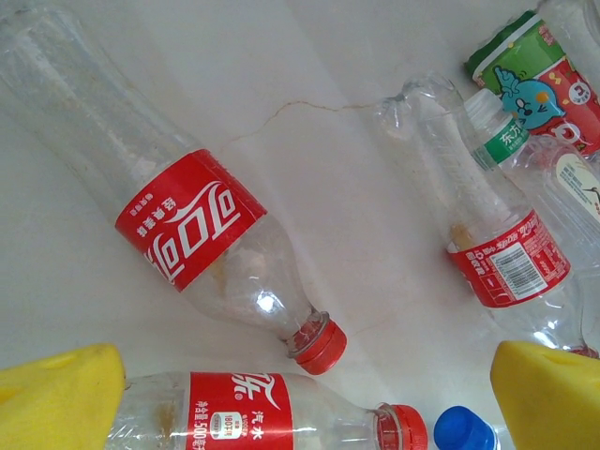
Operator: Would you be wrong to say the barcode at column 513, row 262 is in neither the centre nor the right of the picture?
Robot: yes
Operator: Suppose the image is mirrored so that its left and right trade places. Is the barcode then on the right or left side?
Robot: left
